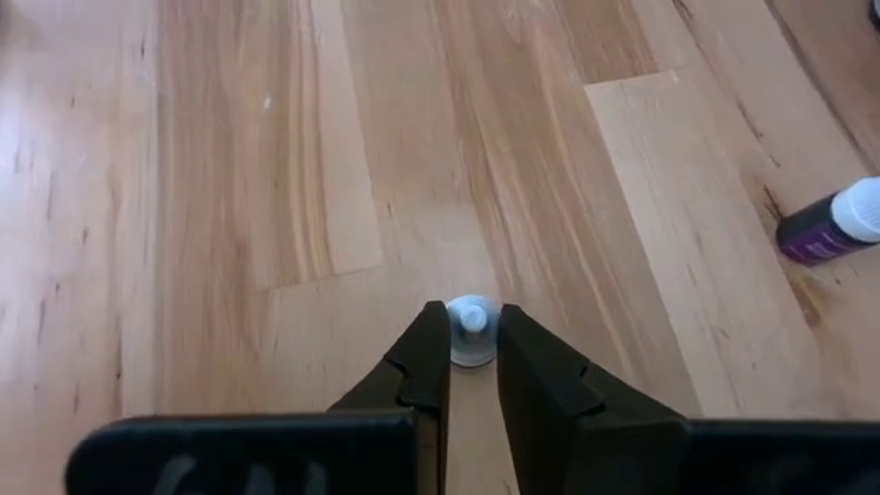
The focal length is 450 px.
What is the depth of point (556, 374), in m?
0.071
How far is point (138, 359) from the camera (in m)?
0.133
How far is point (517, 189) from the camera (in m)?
0.155
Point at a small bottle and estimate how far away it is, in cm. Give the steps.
Location: (832, 228)
Edge pixels: (823, 200), (847, 254)
Size in the image = sqrt((847 - 823)^2 + (254 - 200)^2) = 59 px
Real size ≈ 1.8 cm
Depth = focal length * real size / size in the image = 450 * 1.8 / 59 = 13.7 cm
